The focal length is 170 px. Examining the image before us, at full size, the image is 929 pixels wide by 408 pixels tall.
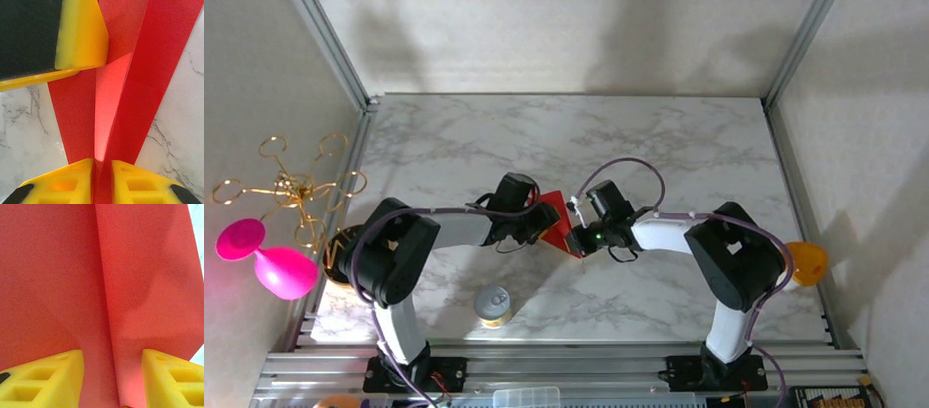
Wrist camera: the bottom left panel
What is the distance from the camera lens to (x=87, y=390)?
9.5 cm

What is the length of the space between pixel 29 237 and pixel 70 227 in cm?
1.7

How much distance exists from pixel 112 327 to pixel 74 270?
1.42 inches

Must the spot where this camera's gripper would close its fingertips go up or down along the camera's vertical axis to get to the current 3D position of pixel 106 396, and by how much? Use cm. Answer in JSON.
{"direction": "down", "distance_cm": 2.8}

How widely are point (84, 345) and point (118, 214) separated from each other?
6.4 centimetres

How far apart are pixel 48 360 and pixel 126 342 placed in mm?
41

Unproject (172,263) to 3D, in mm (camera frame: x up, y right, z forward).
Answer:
(22, 38, 86)

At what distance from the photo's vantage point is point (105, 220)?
74 mm

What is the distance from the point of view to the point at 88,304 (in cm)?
8.1

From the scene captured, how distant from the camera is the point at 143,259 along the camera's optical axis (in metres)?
0.082

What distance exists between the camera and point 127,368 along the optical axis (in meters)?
0.098

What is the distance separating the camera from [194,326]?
0.095 meters

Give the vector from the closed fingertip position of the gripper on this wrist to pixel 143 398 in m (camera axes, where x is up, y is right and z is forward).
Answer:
(-0.033, 0.022, 0.015)

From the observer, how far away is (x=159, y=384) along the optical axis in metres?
0.062

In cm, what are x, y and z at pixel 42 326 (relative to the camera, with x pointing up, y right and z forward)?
(-0.9, -2.5, 7.0)

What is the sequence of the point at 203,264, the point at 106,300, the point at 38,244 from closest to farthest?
1. the point at 38,244
2. the point at 106,300
3. the point at 203,264

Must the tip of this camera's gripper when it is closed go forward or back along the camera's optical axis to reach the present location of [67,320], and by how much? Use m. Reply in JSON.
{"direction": "back", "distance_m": 0.019}

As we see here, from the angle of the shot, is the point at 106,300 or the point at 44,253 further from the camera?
the point at 106,300

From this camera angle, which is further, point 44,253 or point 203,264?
point 203,264

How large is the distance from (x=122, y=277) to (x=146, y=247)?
1.9 cm

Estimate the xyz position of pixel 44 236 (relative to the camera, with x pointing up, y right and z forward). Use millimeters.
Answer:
(26, -22, 63)

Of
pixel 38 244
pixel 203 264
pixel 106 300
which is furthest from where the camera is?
pixel 203 264

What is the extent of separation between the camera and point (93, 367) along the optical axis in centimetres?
9.2

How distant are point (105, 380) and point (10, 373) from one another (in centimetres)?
5.5

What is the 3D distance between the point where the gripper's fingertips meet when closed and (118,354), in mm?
5

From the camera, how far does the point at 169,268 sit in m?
0.086

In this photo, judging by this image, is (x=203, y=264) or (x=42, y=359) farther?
(x=203, y=264)
